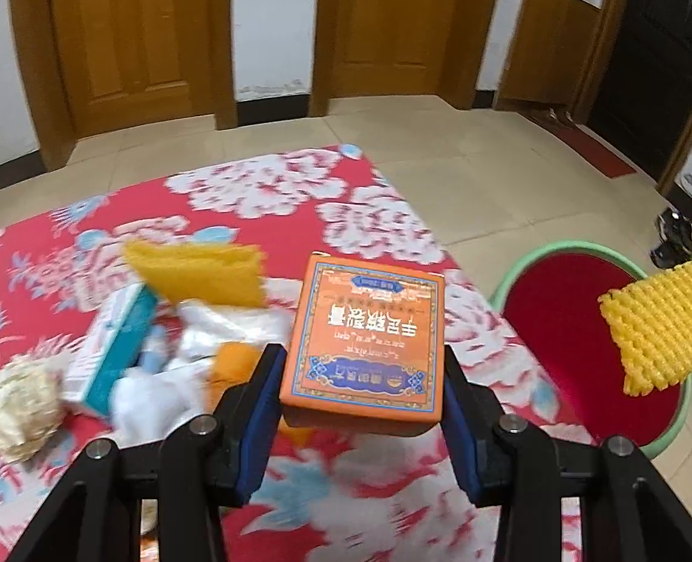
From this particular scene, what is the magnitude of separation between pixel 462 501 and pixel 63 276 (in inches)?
13.60

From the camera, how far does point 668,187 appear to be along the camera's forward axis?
155.6 cm

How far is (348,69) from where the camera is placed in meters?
1.747

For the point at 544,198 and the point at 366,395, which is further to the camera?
the point at 544,198

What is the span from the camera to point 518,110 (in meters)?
2.038

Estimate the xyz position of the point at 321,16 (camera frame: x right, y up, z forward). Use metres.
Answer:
(-0.120, 1.134, 1.305)

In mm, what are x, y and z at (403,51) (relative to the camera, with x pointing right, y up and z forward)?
(305, 1265, 1756)

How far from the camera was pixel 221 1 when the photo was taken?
1.110 meters

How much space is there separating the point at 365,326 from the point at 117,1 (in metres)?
1.887

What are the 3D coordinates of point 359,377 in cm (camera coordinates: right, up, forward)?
(0.3, -2.6, 9.7)

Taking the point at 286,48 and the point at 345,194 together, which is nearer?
the point at 345,194

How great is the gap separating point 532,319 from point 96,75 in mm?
1975

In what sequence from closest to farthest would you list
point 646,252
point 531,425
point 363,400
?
point 531,425 < point 363,400 < point 646,252

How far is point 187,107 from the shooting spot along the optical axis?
158.5 centimetres

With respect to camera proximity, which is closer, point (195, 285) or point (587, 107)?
point (195, 285)

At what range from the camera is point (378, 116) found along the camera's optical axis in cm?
173.9

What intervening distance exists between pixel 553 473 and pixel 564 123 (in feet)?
8.653

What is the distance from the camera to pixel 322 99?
5.354ft

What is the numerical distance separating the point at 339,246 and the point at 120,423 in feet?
0.698

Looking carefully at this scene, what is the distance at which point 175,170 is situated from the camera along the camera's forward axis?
4.350ft

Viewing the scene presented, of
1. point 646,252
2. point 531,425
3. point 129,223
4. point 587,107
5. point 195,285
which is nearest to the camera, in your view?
point 531,425

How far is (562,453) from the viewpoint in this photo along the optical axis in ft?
0.222

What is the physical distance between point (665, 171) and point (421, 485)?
245.0cm
